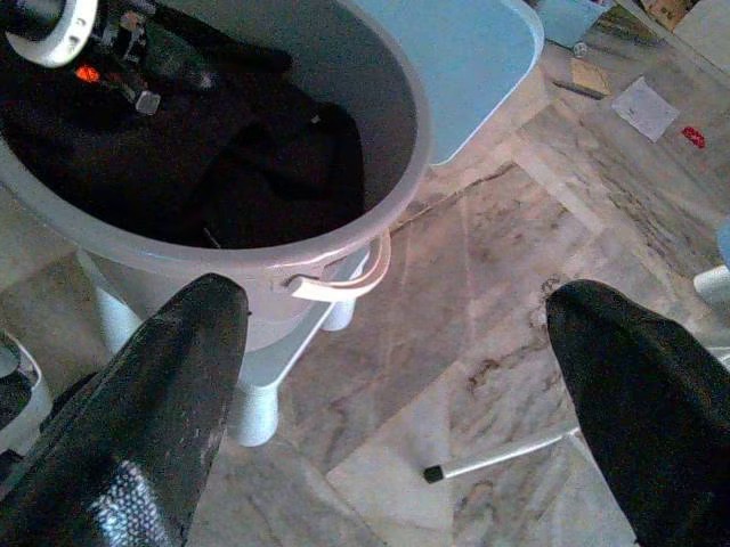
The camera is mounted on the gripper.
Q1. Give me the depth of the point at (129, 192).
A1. 31.6 centimetres

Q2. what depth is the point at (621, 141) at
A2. 146.0 centimetres

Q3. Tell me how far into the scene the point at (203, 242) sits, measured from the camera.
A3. 33.3 centimetres

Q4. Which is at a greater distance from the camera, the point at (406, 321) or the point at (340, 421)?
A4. the point at (406, 321)

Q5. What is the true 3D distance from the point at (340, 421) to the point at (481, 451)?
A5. 27.3 centimetres

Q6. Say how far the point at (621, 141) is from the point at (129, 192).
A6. 153.8 centimetres

